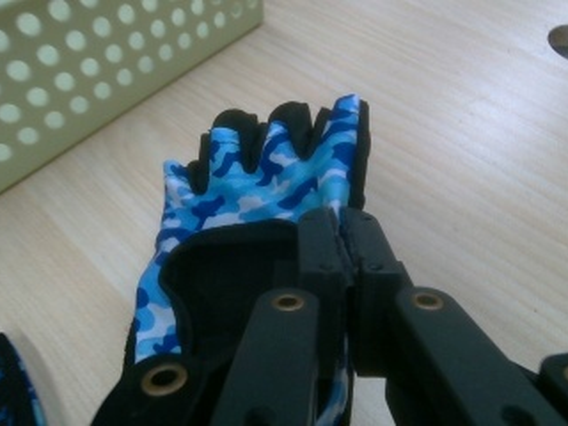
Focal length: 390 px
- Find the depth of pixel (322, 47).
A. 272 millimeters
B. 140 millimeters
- A
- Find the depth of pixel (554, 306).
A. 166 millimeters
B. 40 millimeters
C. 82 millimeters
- A
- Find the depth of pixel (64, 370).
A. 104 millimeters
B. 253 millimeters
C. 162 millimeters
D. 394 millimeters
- C
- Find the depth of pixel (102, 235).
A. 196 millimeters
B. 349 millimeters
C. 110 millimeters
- A
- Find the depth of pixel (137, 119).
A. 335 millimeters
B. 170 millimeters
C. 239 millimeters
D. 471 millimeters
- C
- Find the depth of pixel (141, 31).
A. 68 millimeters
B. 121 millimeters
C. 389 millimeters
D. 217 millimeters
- D
